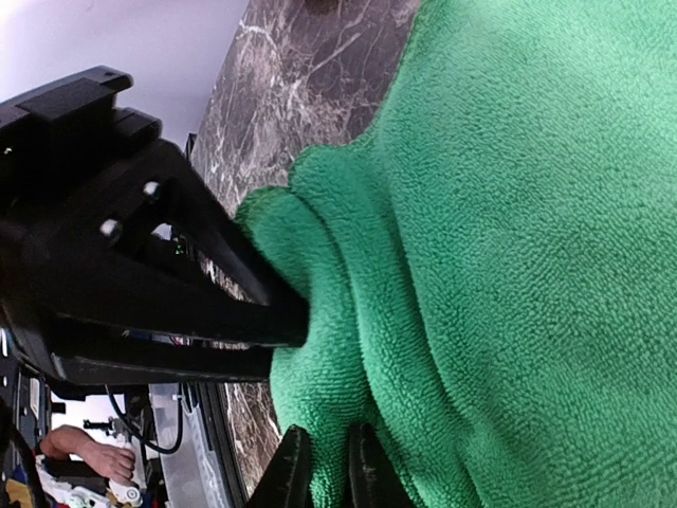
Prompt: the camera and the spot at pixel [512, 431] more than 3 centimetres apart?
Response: Yes

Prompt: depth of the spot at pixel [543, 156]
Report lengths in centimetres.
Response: It's 6.4 centimetres away.

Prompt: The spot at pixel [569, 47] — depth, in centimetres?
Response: I'd say 5.7 centimetres.

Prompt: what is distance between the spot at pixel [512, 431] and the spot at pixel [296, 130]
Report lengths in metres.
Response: Estimated: 0.174 metres.

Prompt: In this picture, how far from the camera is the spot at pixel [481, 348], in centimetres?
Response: Close to 7.2 centimetres.

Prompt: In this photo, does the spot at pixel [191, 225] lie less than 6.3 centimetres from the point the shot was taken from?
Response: No

